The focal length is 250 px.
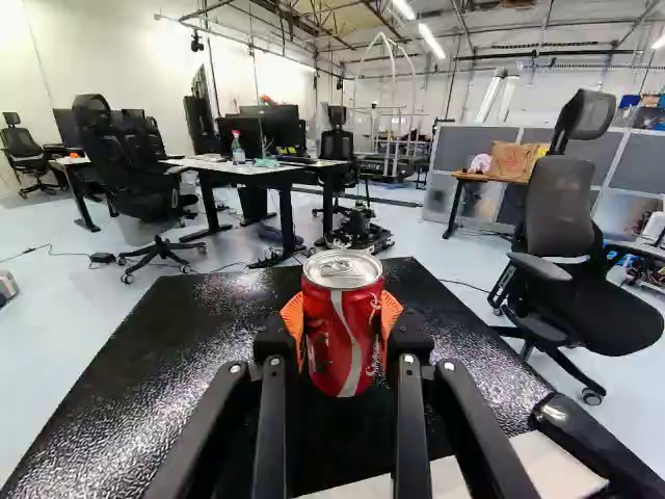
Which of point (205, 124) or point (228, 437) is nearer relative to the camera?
point (228, 437)

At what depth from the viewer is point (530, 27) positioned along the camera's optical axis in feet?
17.353

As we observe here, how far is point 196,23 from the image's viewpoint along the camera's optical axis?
15.319ft

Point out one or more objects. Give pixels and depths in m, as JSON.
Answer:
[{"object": "red drink can", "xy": [345, 359], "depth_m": 0.172}]

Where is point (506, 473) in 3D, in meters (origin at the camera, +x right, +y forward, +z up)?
(0.054, 0.080, -0.070)

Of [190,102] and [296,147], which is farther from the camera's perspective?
[190,102]

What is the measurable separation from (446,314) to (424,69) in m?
7.998

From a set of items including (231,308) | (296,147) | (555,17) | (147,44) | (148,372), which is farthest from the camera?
(555,17)

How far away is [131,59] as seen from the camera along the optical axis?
165.29 inches

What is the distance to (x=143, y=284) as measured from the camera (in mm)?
1810

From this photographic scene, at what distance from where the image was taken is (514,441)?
20.1cm

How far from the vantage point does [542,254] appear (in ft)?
3.629

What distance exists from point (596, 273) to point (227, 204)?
4.131 meters

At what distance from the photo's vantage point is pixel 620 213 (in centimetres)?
243.1

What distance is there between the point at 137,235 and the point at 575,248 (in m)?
3.143

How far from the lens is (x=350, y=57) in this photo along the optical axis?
21.565 feet

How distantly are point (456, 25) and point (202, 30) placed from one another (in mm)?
5574

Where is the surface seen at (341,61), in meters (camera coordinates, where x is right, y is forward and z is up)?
(-0.035, 6.639, 5.371)
